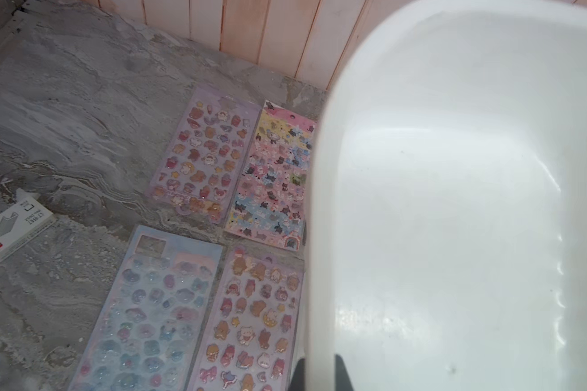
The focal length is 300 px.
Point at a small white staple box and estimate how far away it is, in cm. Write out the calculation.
Pixel: (3, 234)
Endpoints: (1, 213), (22, 244)
Apparent size = sqrt((22 - 1)^2 + (244 - 213)^2) = 37 px
Real size: about 3.5 cm
Depth = focal length * real size / apparent size = 300 * 3.5 / 37 = 28.4 cm
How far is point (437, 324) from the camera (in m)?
0.13
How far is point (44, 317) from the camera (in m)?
0.27
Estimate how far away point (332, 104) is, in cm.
6.7
